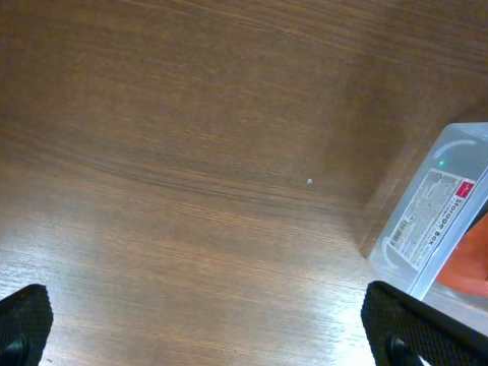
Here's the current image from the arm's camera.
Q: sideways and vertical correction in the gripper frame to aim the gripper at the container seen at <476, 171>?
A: right by 0.201 meters, then down by 0.027 meters
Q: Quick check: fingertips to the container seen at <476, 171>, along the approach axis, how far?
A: approx. 0.154 meters
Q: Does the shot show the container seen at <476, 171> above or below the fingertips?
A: above
